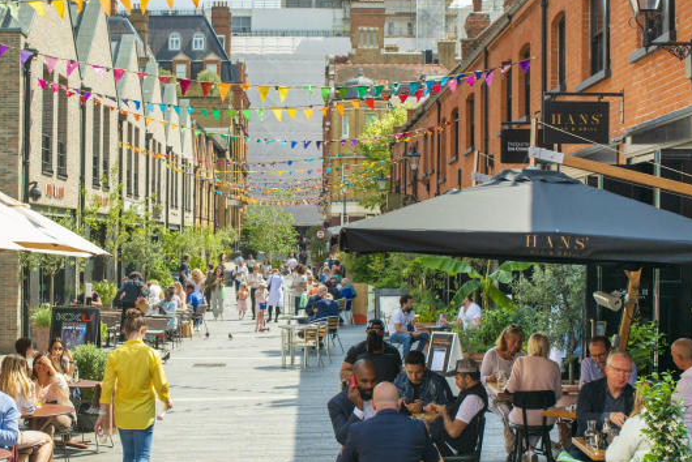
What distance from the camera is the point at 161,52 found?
73.6 meters

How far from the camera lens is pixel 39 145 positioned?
74.6 ft

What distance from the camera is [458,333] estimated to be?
57.5ft

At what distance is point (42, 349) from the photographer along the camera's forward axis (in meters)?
20.0

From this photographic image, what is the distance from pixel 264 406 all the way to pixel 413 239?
8.69 metres

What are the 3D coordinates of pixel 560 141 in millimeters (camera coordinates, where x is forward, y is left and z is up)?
(14835, -3043, 1277)

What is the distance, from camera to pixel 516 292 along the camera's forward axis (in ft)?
49.0

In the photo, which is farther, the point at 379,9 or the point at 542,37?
the point at 379,9

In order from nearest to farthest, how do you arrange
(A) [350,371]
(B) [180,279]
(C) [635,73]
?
1. (A) [350,371]
2. (C) [635,73]
3. (B) [180,279]

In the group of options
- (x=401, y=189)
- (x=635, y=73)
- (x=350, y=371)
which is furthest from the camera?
(x=401, y=189)

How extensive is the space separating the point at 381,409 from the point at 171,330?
1806cm

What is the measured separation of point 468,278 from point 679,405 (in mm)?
18123

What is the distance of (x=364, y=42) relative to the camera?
74.7m

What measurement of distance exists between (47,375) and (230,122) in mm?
64542

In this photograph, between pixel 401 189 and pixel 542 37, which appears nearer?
pixel 542 37

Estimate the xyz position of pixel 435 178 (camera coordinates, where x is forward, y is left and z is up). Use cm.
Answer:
(3112, -268, 161)

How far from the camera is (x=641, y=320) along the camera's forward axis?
12.7 m

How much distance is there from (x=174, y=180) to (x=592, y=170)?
39997mm

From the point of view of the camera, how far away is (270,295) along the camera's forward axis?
30748 millimetres

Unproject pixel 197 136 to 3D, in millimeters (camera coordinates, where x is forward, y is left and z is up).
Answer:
(56181, 8324, 5325)

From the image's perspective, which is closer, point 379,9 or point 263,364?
point 263,364

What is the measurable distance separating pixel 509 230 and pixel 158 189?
3506 centimetres

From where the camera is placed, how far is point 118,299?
21.9m
